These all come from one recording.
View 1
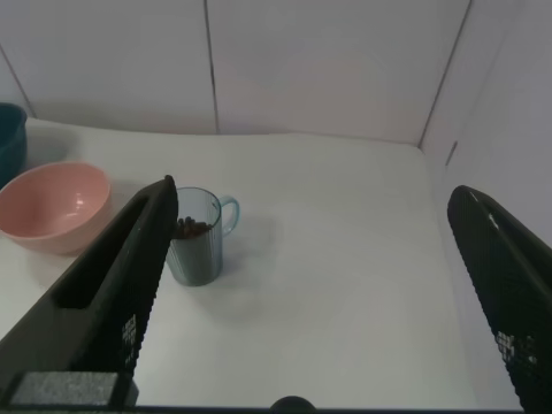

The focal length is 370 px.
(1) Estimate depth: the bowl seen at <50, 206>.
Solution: Around 0.549 metres.
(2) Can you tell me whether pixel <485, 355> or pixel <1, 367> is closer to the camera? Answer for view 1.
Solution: Pixel <1, 367> is closest.
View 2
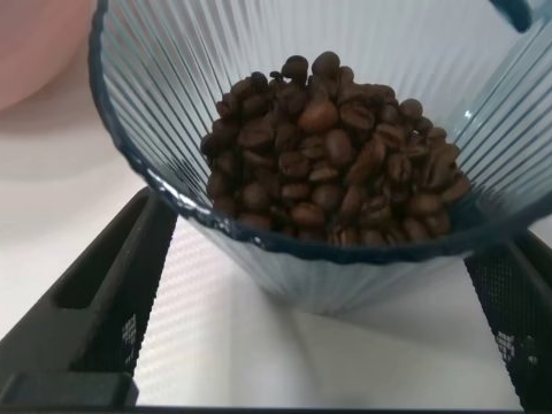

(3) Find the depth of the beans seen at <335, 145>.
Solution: I'd estimate 0.115 metres.
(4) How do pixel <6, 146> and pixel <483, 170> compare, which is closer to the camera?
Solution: Looks like pixel <483, 170>.
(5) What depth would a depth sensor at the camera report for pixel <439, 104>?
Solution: Around 0.137 metres.
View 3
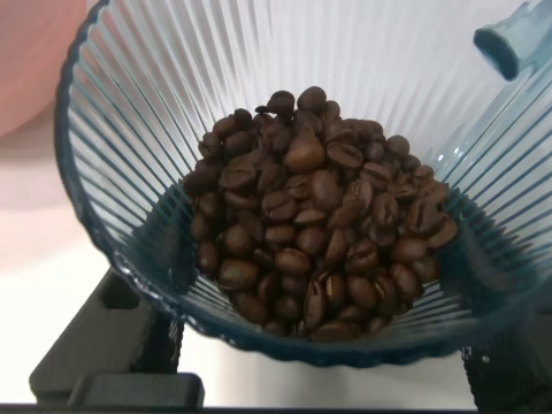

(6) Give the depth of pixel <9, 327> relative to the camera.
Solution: Close to 0.148 metres.
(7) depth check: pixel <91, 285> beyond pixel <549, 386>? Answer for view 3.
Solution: yep
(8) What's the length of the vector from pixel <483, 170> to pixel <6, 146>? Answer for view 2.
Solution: approx 0.207 metres
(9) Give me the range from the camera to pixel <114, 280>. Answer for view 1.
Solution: Somewhere near 0.083 metres.
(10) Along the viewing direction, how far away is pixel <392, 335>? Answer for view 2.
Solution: Looks like 0.139 metres.
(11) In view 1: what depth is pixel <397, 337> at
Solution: About 0.437 metres.
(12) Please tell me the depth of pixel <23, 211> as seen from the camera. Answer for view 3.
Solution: Depth: 0.170 metres.
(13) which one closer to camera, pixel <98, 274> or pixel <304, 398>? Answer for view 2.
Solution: It's pixel <98, 274>.
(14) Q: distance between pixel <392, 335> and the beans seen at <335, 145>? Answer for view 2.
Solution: Somewhere around 0.076 metres.
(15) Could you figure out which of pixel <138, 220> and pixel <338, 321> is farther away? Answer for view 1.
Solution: Farther: pixel <338, 321>
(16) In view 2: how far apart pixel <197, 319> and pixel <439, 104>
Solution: Somewhere around 0.123 metres.
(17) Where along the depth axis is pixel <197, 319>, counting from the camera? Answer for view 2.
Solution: That's 0.146 metres.
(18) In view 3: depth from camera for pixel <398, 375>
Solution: About 0.134 metres from the camera.
